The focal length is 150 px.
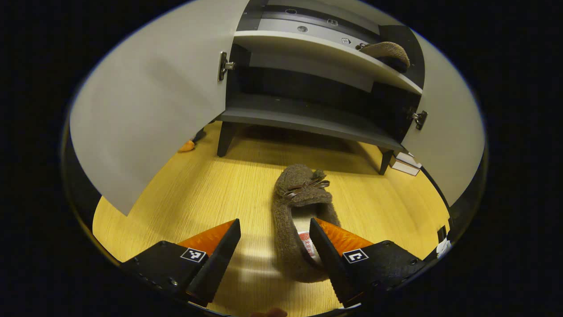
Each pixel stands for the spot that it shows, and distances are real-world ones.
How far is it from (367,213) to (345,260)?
0.816 ft

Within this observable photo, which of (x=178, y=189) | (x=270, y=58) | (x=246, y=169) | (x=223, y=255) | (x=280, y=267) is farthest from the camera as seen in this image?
(x=270, y=58)

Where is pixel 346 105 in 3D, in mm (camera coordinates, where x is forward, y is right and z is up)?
(513, 272, 251)

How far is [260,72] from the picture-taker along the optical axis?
17.00 inches

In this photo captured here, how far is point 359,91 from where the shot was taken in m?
0.456

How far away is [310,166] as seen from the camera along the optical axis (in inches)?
14.20

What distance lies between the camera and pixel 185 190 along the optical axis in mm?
236

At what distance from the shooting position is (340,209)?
0.842 ft

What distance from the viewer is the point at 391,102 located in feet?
1.063

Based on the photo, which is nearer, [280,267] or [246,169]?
[280,267]

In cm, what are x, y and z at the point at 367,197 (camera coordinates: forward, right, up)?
(29.1, 21.3, -10.7)

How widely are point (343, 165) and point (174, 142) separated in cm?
40.1

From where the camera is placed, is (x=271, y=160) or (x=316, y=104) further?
(x=316, y=104)

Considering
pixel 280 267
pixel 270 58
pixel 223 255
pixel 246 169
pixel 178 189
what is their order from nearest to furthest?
1. pixel 223 255
2. pixel 280 267
3. pixel 178 189
4. pixel 246 169
5. pixel 270 58

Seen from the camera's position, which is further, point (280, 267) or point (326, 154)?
point (326, 154)

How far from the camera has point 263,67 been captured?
41.9 cm

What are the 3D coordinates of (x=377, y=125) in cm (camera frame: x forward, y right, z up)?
(40.8, 34.1, 13.3)

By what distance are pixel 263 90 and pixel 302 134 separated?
0.805ft

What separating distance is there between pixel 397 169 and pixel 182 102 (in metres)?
0.645

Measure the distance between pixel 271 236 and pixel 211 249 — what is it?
14.2 cm

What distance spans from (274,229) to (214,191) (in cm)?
14.2

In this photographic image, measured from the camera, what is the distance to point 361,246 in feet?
0.252

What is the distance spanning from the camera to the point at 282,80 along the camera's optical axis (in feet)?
1.495
